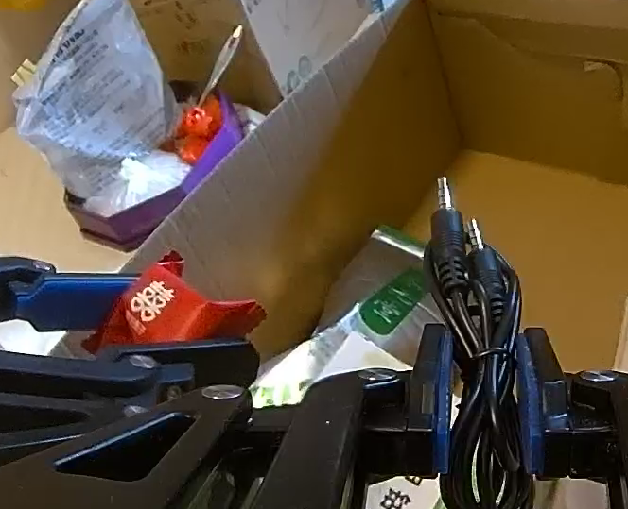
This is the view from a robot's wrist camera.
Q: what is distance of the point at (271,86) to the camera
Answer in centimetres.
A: 114.3 cm
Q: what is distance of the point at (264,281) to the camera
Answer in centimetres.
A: 35.2 cm
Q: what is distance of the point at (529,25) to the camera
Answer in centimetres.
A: 34.9 cm
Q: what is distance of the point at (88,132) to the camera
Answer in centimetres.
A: 106.0 cm
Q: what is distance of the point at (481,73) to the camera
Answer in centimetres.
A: 39.8 cm
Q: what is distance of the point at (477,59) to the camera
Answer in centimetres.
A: 39.2 cm
